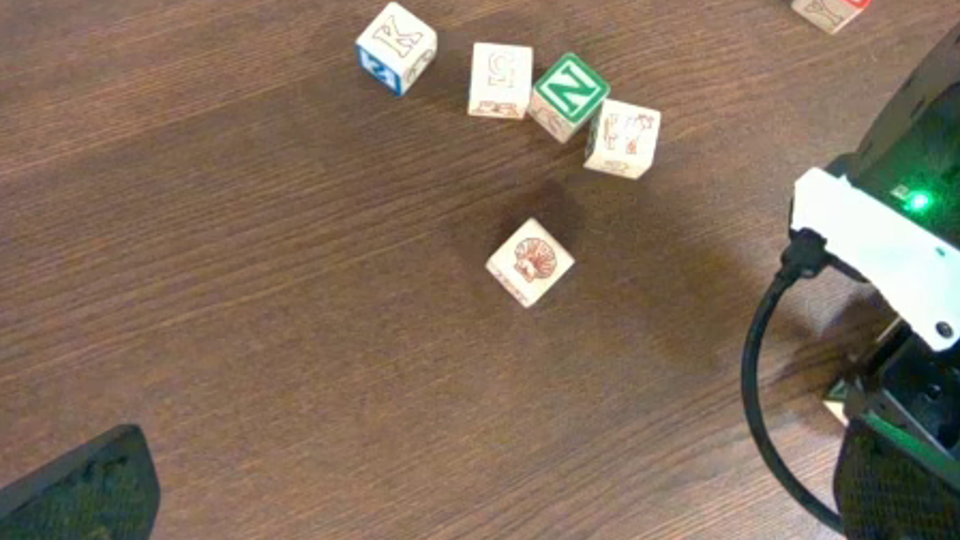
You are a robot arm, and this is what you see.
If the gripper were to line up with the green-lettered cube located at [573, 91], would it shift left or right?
Right
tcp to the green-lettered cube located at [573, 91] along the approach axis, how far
~11.0 inches
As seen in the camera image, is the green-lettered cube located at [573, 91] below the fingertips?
No
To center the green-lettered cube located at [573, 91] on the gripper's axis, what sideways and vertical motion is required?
Right 1.4 inches, then down 1.1 inches
